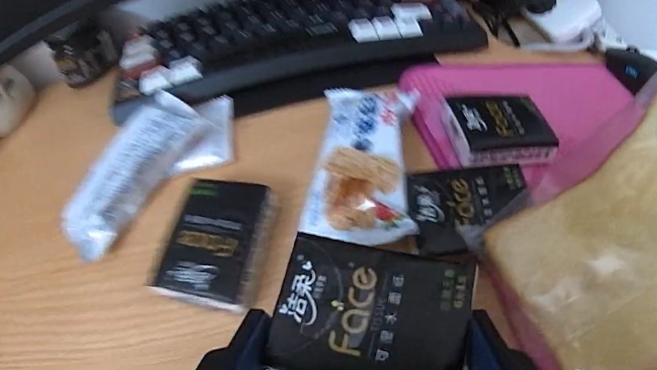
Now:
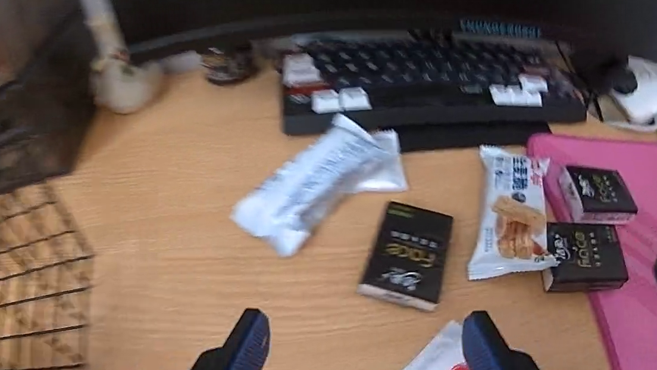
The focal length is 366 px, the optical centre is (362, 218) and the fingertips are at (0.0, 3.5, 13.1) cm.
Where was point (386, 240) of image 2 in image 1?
[180, 228]
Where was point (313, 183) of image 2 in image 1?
[115, 174]
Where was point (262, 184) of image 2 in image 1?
[79, 184]
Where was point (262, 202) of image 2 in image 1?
[75, 206]
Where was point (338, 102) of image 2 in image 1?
[165, 78]
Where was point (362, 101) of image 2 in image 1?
[191, 71]
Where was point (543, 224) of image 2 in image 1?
[396, 177]
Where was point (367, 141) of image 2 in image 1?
[179, 114]
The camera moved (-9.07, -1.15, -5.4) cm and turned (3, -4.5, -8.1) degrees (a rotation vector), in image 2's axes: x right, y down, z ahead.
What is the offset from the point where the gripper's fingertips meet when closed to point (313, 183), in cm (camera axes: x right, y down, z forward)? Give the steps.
In image 1: (115, 174)
Lens distortion: too large to triangulate
Estimated depth ≈ 23.9 cm
Right of the camera = (x - centre x) · depth / focal length = (313 - 362) · 23.9 / 366 = -3.2 cm
Down from the camera = (y - centre y) · depth / focal length = (183 - 218) · 23.9 / 366 = -2.3 cm
From the fingertips = (right, down, depth) - fingertips = (-3.2, -2.3, 23.9) - (0.0, 3.5, 13.1) = (-3.2, -5.8, 10.8) cm
Between the fingers? no
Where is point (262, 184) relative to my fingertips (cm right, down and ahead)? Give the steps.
In image 1: (79, 184)
Lens distortion: too large to triangulate
Estimated depth ≈ 25.0 cm
Right of the camera ≈ -7.0 cm
Down from the camera ≈ -2.4 cm
From the fingertips = (right, down, depth) - fingertips = (-7.0, -2.4, 25.0) - (0.0, 3.5, 13.1) = (-7.0, -5.9, 11.9) cm
Between the fingers? no
